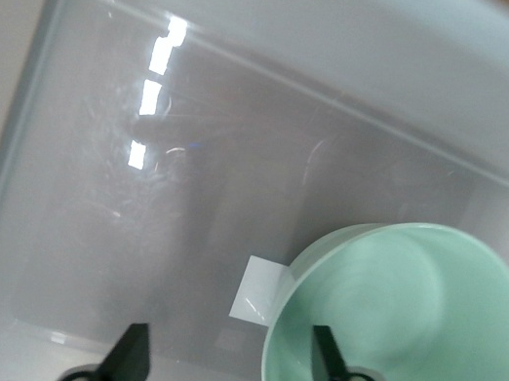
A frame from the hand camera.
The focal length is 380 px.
Identify whether the bowl located at (427, 310) is left or right of the gripper in the image. Reply in plain English. -> Right, no doubt.
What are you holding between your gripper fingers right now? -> Nothing clearly visible
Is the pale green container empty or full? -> It looks empty
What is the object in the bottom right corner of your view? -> It is a round, pale green container that looks like a bowl or cup.
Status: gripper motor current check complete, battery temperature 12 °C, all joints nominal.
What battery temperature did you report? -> 12 °C
